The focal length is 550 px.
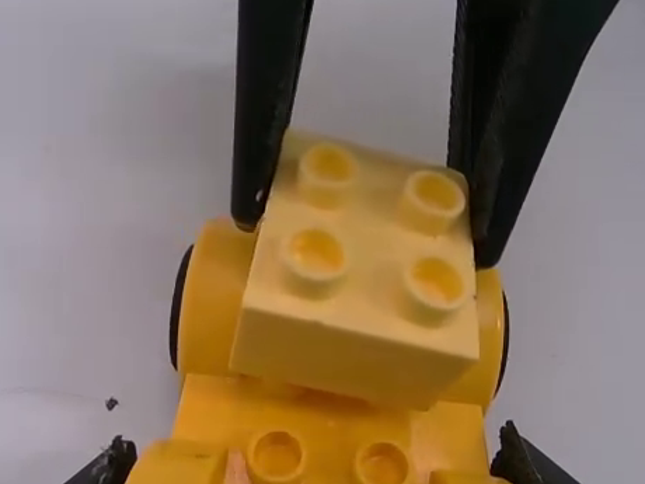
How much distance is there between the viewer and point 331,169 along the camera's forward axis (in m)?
0.090

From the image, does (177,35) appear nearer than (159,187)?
No

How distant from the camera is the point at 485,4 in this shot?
0.114m

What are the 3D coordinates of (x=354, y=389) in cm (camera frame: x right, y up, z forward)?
(0.5, -2.3, 8.4)

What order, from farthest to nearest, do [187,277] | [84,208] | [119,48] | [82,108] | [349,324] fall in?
[119,48]
[82,108]
[84,208]
[187,277]
[349,324]

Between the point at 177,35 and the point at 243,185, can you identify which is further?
the point at 177,35

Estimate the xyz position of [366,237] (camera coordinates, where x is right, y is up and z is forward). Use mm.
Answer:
(7, 1, 84)

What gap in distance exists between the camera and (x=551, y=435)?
118 mm

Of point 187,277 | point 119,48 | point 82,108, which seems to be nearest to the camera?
point 187,277

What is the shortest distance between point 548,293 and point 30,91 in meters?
0.162

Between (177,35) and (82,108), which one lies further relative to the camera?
(177,35)

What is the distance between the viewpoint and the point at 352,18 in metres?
0.234

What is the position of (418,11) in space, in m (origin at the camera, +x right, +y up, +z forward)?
(0.042, 0.101, 0.250)

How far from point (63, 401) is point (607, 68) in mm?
247

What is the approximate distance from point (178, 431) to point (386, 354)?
0.038m

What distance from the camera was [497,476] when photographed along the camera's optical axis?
0.273ft

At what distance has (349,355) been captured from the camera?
0.256 feet

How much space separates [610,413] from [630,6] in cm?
25.4

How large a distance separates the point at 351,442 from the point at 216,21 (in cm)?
17.7

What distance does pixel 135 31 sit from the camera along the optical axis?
199 millimetres

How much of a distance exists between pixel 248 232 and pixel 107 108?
0.097 m

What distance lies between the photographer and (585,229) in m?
0.168

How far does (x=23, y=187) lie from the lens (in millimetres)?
140
